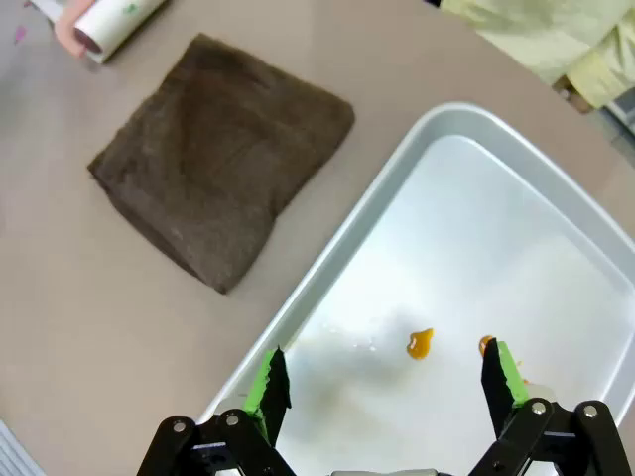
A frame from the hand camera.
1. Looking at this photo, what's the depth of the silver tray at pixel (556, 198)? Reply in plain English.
The silver tray at pixel (556, 198) sits about 24.8 centimetres away.
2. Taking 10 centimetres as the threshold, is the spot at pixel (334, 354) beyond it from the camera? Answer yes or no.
yes
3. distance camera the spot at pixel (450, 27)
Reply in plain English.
28.3 centimetres from the camera.
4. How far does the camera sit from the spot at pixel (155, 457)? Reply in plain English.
It's roughly 7.5 centimetres from the lens.
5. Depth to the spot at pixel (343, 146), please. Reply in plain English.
Estimated at 26.3 centimetres.
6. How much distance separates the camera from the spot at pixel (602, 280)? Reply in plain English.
It's roughly 24.0 centimetres from the lens.
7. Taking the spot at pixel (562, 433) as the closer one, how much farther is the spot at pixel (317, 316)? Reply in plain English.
The spot at pixel (317, 316) sits 17.3 centimetres further back.
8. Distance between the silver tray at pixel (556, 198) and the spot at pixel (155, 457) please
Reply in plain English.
Somewhere around 30.9 centimetres.
